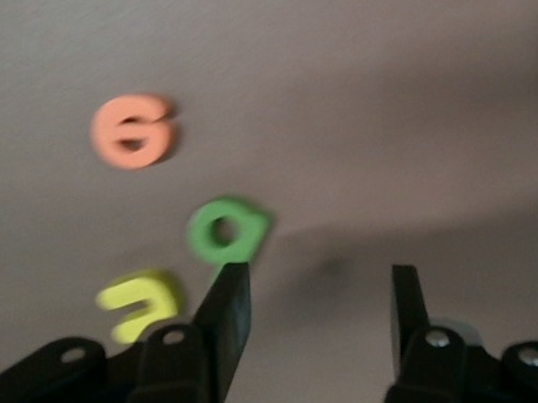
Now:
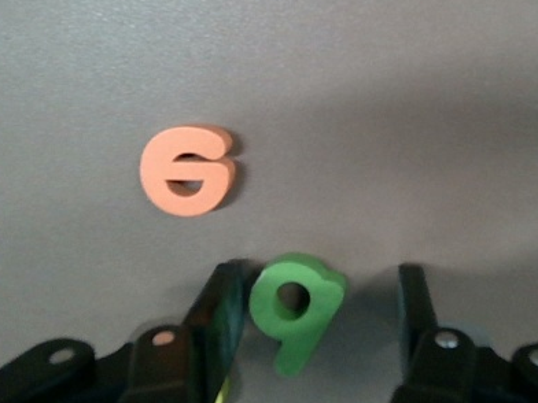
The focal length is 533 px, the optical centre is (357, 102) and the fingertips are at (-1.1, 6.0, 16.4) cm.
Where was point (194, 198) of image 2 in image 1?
[137, 154]
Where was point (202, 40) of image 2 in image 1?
[141, 24]
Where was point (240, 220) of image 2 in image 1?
[179, 170]
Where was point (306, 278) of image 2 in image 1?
[233, 214]
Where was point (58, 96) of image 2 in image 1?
[21, 76]
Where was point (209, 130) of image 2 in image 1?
[149, 98]
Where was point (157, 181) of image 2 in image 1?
[106, 142]
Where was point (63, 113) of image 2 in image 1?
[27, 89]
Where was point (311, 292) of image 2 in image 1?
[237, 224]
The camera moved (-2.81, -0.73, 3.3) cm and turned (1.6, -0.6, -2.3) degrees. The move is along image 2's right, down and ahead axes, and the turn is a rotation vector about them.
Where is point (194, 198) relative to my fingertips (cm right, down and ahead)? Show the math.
Match in image 1: (137, 154)
Lens distortion: small
Without the rotation = (137, 154) rotated by (-1.6, 0.6, 2.3) degrees = (141, 160)
Shift in x = 141 - 194 = -53 px
Pixels from centre = 141 - 357 = -216 px
Depth = (focal length * move right - pixels from centre * move ahead) / shift = (533 * (-2.81) - (-216) * 3.3) / (-53) = (-1497.73 - (-712.8)) / (-53) = -784.93 / (-53) = 14.8 cm
Right of the camera = (x - centre x) * depth / focal length = (194 - 357) * 14.8 / 533 = -4.5 cm
Down from the camera = (y - centre y) * depth / focal length = (198 - 102) * 14.8 / 533 = 2.7 cm
Offset = (right, down, depth) - fingertips = (-4.5, 2.7, 14.8) - (-1.1, 6.0, 16.4) = (-3.4, -3.3, -1.6) cm
Is that point where the fingertips would close? no
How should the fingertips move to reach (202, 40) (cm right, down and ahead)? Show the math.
Match in image 1: (141, 24)
Lens distortion: small
Without the rotation = (141, 24) rotated by (-1.6, 0.6, 2.3) degrees = (151, 31)
Shift in x = 151 - 202 = -51 px
Pixels from centre = 151 - 357 = -206 px
Depth = (focal length * move right - pixels from centre * move ahead) / shift = (533 * (-2.81) - (-206) * 3.3) / (-51) = (-1497.73 - (-679.8)) / (-51) = -817.93 / (-51) = 16.0 cm
Right of the camera = (x - centre x) * depth / focal length = (202 - 357) * 16.0 / 533 = -4.7 cm
Down from the camera = (y - centre y) * depth / focal length = (40 - 102) * 16.0 / 533 = -1.9 cm
Offset = (right, down, depth) - fingertips = (-4.7, -1.9, 16.0) - (-1.1, 6.0, 16.4) = (-3.6, -7.9, -0.4) cm
Is that point where the fingertips would close? no
